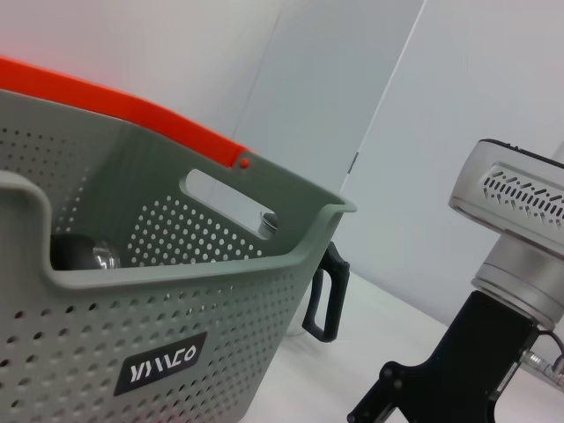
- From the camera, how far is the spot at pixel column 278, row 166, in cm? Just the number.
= 45.2
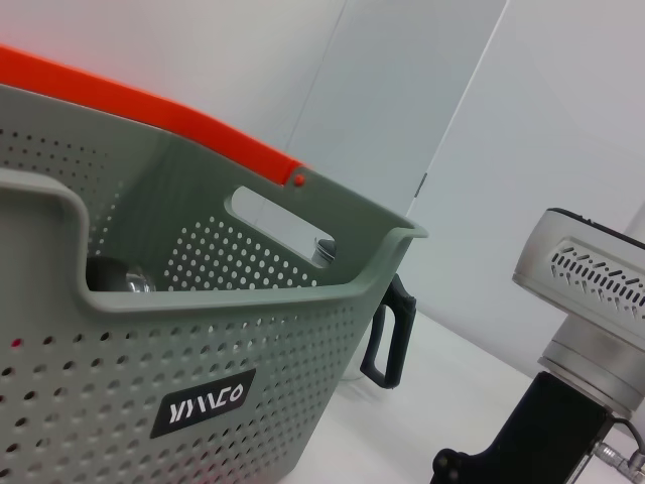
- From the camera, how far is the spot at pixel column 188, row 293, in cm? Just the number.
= 22.6
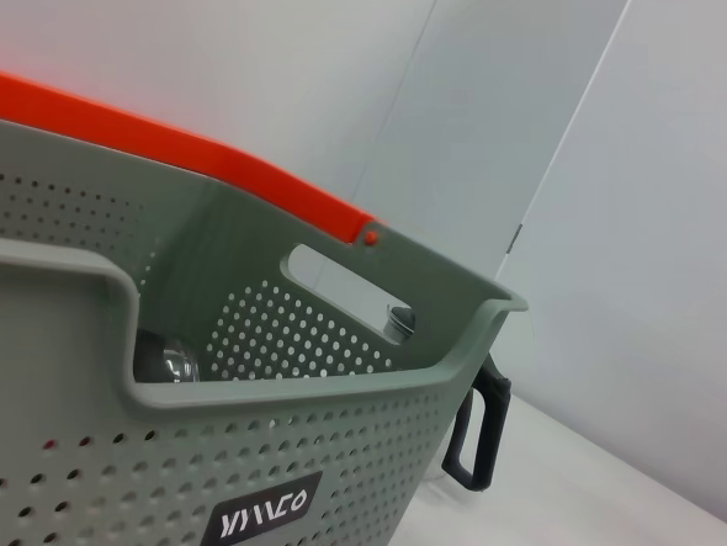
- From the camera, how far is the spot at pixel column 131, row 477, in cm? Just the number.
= 21.5
